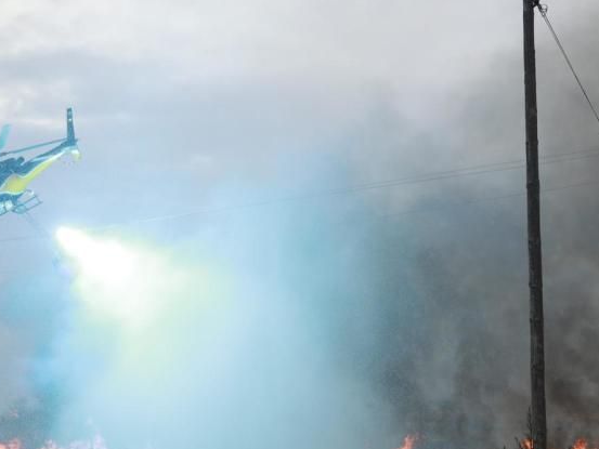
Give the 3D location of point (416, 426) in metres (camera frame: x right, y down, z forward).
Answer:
(6.27, 10.90, 41.67)

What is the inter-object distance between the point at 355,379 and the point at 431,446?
859 centimetres

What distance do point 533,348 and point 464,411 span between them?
2980 cm

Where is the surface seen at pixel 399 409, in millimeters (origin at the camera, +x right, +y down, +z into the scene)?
(5597, 10430, 43762)

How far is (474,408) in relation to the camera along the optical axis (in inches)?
1546

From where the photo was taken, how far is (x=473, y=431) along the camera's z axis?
126 feet

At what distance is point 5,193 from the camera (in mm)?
33232

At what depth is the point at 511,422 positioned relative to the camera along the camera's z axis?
121 feet

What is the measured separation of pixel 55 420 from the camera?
58.4 metres

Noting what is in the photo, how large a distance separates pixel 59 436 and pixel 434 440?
2937 centimetres

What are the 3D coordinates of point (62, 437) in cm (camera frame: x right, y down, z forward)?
(-1633, 1487, 5633)

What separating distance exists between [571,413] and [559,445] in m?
2.84

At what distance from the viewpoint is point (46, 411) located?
5961cm

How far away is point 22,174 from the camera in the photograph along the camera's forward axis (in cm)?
3324

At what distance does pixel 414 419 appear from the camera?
139 ft

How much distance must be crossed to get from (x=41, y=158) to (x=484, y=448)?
2384 centimetres

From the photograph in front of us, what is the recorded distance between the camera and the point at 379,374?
45.9 meters
